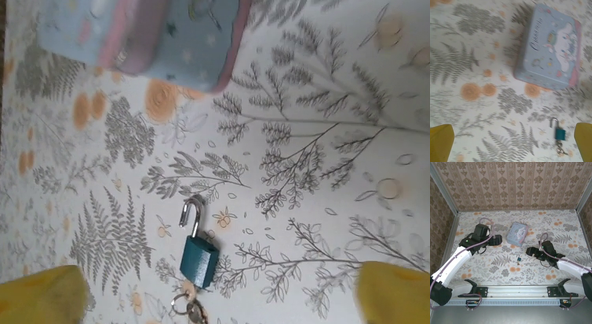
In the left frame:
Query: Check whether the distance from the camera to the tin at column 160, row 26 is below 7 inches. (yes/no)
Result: yes
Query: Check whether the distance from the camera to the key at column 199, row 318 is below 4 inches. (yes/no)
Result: no
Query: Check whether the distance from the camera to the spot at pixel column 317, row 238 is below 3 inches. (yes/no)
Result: no
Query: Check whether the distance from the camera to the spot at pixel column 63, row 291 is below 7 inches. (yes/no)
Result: yes
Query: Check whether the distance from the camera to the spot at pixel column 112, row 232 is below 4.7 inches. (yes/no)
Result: no
